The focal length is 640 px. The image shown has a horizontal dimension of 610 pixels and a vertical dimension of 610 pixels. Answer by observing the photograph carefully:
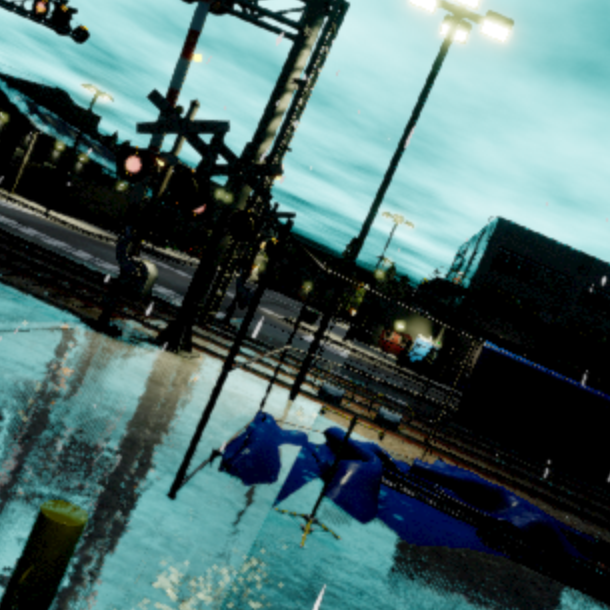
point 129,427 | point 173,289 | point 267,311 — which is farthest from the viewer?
point 267,311

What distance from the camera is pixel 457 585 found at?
26.1ft

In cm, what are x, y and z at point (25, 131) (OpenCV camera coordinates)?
(-2488, -1538, 5915)

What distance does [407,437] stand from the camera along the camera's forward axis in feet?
52.1

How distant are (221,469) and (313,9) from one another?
10974 mm

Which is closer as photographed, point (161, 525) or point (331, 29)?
point (161, 525)

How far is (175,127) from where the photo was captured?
13.5m

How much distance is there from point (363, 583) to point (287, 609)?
4.85 ft

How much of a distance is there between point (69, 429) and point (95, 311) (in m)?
9.64

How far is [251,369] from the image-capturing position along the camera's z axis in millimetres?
16283

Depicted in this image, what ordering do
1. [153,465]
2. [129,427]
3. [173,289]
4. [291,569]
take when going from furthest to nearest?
[173,289] → [129,427] → [153,465] → [291,569]

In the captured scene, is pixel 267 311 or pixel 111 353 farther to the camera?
pixel 267 311

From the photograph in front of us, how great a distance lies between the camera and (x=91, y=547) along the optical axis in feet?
16.6

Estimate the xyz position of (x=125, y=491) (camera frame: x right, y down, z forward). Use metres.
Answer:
(-1.77, 1.85, 6.34)

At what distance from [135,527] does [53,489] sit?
813mm

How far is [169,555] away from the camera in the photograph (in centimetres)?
543

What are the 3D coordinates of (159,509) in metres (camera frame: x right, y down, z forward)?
(-1.42, 2.00, 6.25)

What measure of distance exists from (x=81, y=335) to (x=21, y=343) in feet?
7.65

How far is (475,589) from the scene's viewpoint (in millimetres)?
8067

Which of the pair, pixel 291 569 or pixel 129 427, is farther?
pixel 129 427

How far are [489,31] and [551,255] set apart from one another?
142 ft

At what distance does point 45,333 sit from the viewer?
449 inches

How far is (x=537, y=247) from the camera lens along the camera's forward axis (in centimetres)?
5475
